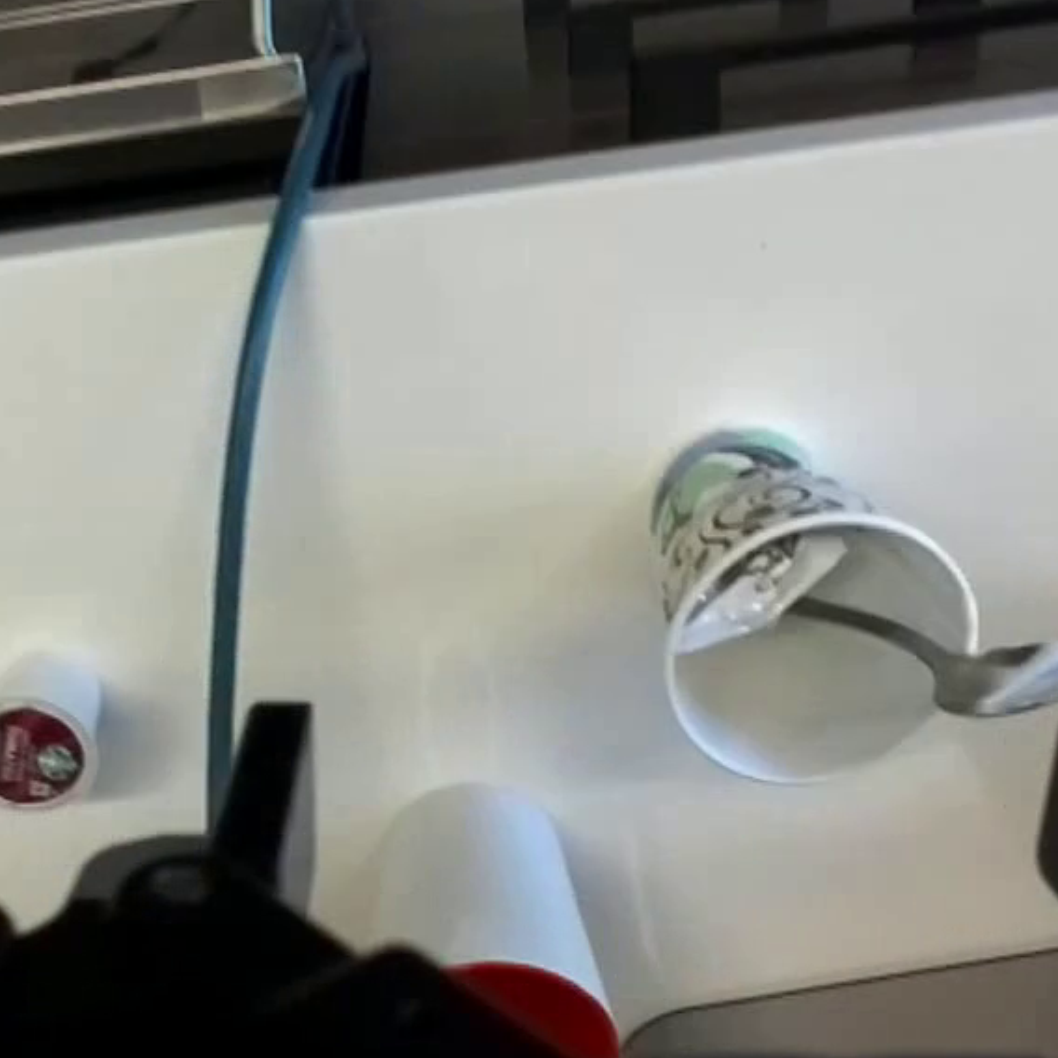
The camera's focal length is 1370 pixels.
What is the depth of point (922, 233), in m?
0.441
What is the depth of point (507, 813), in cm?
52.6
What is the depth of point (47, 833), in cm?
54.8
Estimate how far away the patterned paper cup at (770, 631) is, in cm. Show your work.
Real span: about 8.5 cm
Opposite edges: (694, 742), (862, 498)
Apparent span = sqrt((862 - 694)^2 + (742 - 498)^2) = 296 px
Depth = focal length * real span / apparent span = 1370 * 8.5 / 296 = 39.3 cm
